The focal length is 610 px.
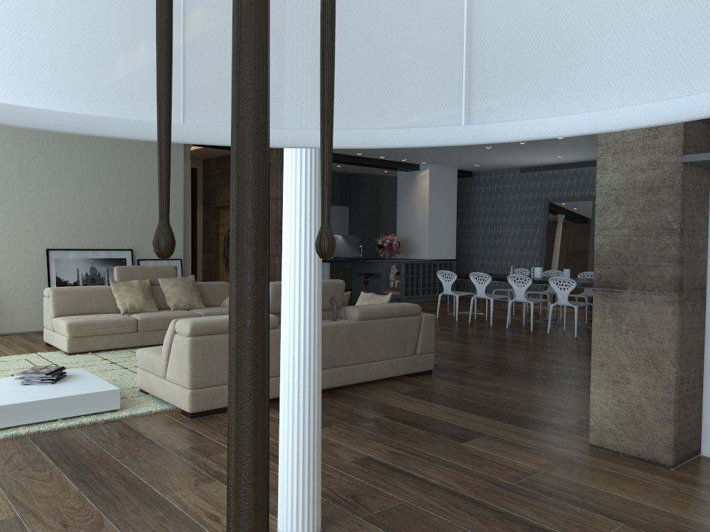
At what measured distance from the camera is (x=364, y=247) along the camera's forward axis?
15.2m

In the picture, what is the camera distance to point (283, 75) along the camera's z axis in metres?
0.60

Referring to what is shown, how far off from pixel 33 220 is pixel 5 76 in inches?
348

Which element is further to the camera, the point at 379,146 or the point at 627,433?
the point at 627,433

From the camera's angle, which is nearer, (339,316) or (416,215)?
(339,316)

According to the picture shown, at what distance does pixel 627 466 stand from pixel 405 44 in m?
3.59

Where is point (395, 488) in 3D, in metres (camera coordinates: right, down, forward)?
(0.21, 1.15, 3.18)

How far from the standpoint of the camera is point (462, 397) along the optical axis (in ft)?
16.7

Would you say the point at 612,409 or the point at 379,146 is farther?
the point at 612,409

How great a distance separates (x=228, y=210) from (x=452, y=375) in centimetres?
772

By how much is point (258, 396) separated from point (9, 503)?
3.31 metres

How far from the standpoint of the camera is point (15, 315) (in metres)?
8.23

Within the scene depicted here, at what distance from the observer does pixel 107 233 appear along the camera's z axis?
8967 mm

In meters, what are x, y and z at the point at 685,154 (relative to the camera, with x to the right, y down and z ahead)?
(1.85, -0.62, 3.45)

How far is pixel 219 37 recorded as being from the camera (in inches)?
23.1

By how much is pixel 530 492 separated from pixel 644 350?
1132 millimetres

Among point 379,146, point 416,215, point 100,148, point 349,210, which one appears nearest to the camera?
point 379,146

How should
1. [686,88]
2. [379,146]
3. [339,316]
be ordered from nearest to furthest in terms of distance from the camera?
[686,88], [379,146], [339,316]

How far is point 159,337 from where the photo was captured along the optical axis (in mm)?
7243

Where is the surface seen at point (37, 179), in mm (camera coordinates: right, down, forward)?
(-4304, -1181, 8342)

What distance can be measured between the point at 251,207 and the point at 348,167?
1405 cm

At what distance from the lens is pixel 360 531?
2699mm

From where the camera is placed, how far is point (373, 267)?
1274 cm
